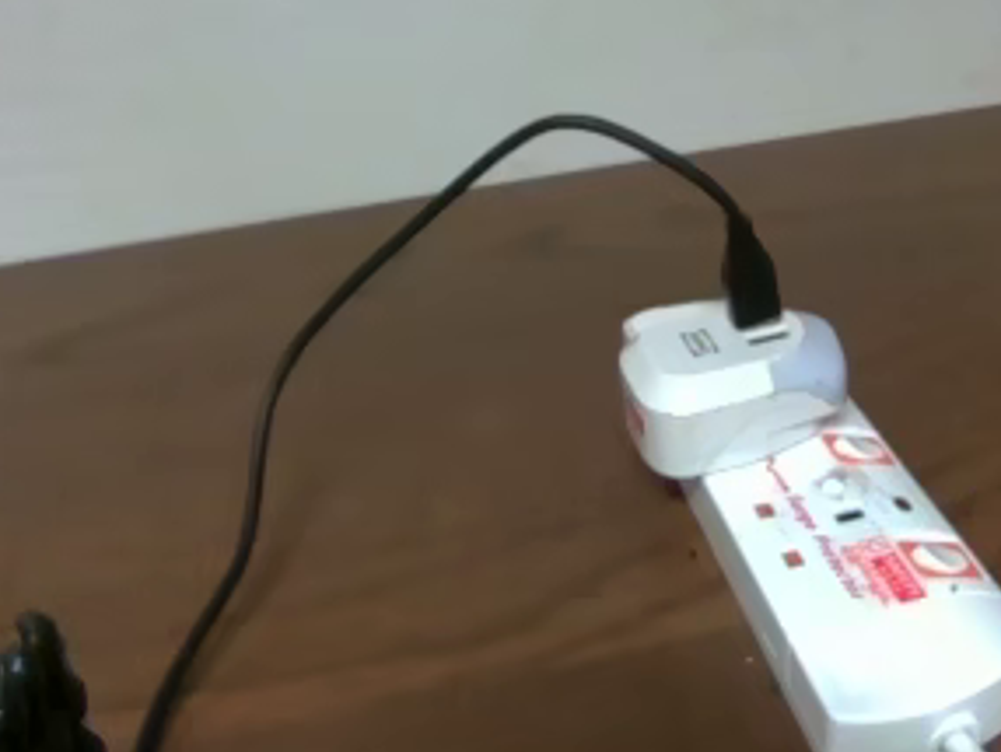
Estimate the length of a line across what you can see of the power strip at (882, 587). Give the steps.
Actual size ~ 6.3 cm
Endpoints: (763, 649), (965, 545)
Size in the image = sqrt((965 - 763)**2 + (649 - 545)**2) = 227 px
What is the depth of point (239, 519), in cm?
39.2
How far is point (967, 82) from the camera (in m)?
0.676
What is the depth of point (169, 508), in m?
0.399
